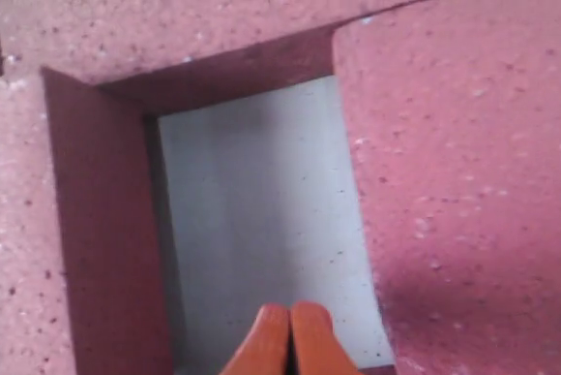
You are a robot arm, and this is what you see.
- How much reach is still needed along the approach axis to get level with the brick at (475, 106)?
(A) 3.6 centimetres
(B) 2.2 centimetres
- (A)
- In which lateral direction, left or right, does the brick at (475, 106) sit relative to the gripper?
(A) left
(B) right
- (B)
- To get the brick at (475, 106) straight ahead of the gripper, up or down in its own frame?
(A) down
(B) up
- (B)
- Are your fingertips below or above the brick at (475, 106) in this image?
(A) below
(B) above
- (A)
